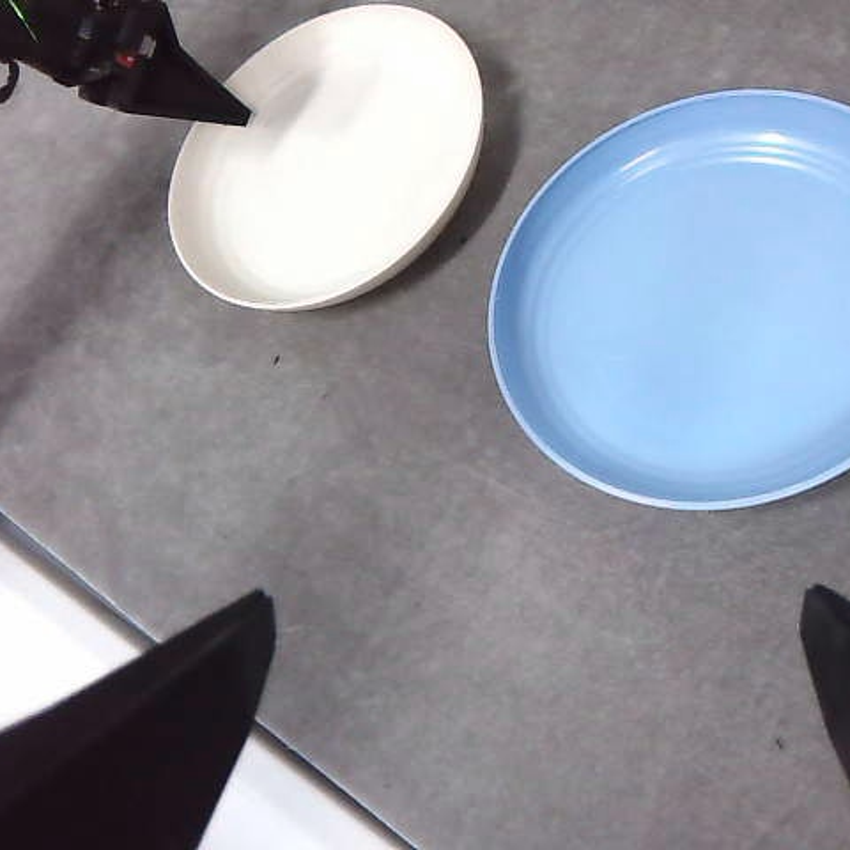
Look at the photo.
wrist-cam end effector alignment to the white plate at <321, 151> (meters; count right and down as positive) ... (-0.128, -0.050)
the blue plate at <730, 293> lateral displacement from the jaws (meters; positive means right) ... 0.086
distance camera to the blue plate at <730, 293> (meters) ... 0.359
fingertip plane to the white plate at <321, 151> (meters) ... 0.395
